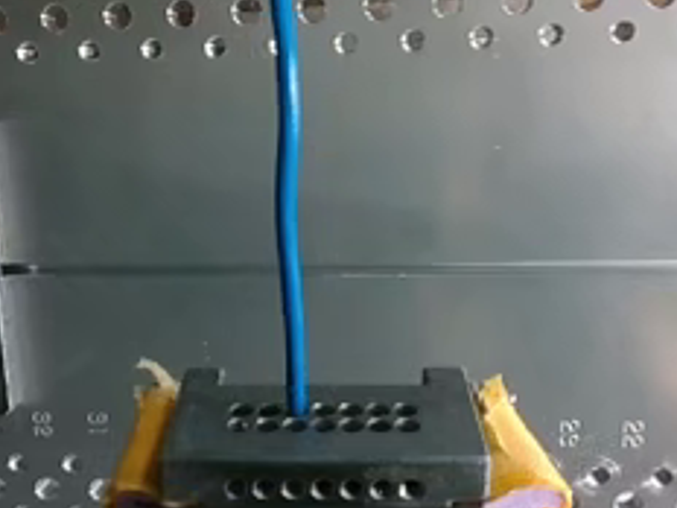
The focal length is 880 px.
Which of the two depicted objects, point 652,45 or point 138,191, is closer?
point 652,45

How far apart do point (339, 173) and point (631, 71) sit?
9.1 centimetres

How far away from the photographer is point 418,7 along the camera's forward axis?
0.26 meters

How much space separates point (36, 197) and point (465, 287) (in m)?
0.14

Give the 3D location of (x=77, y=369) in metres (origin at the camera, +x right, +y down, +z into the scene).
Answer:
(-0.090, 0.040, 0.298)

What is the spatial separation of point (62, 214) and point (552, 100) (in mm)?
159

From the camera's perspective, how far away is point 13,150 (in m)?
0.28

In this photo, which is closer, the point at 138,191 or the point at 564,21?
the point at 564,21

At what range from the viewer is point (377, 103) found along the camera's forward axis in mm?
271

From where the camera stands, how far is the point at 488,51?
0.871 ft

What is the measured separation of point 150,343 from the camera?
294mm

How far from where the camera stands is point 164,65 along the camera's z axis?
27.4cm

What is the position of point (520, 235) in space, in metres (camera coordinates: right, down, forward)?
(0.057, -0.006, 0.276)

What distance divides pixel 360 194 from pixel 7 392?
13.8cm

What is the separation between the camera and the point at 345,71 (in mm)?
270

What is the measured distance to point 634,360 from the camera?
0.28 meters

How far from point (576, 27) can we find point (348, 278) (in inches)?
3.97

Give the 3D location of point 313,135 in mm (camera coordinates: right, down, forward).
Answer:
(-8, -37, 275)

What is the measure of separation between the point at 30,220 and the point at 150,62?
66 millimetres

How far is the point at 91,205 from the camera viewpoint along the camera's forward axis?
0.937 ft
